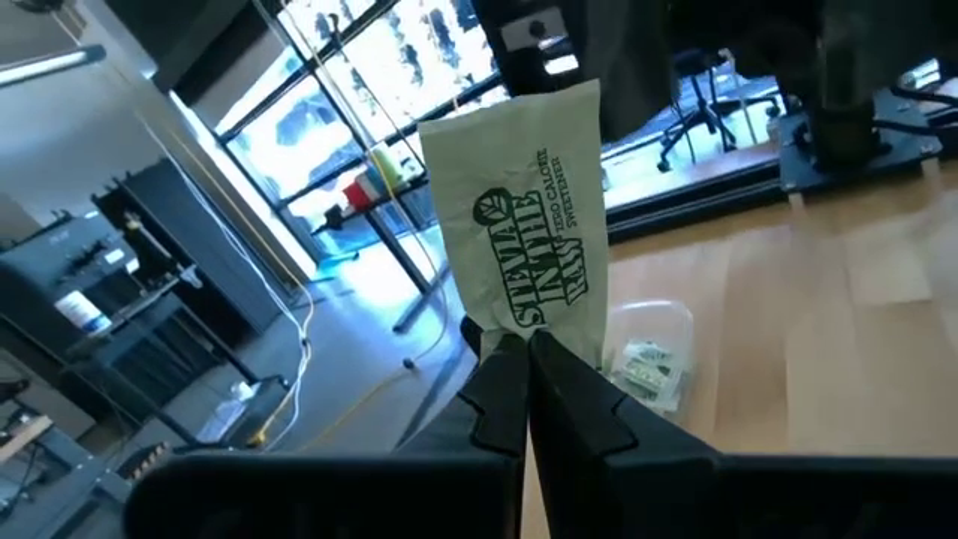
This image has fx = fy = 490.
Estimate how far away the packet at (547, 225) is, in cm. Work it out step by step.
Actual span ≈ 3.6 cm
Endpoints: (441, 231), (606, 222)
Apparent span = √((606 - 441)² + (231 - 222)²) = 165 px
Distance = focal length · actual span / apparent span = 490 · 3.6 / 165 = 10.7 cm
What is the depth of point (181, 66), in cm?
415.3
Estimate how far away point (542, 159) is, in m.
0.10
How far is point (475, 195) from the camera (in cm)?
10.2
